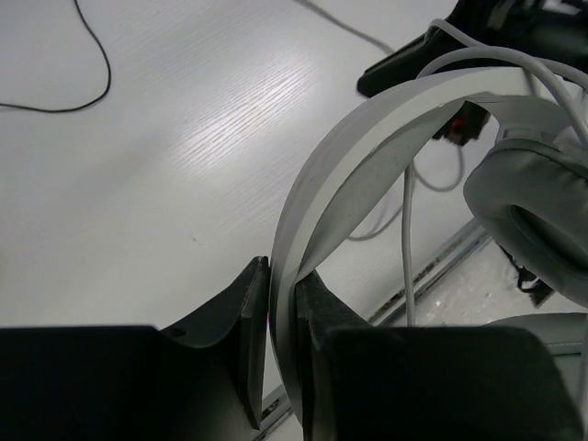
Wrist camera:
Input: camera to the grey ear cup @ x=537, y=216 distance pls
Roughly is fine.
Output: 16 centimetres
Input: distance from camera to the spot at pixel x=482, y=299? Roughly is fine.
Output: 46 centimetres
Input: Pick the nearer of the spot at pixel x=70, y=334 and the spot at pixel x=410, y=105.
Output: the spot at pixel x=70, y=334
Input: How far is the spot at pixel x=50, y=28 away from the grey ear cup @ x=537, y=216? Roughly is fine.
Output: 48 centimetres
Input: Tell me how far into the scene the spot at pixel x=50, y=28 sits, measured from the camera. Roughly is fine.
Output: 38 centimetres
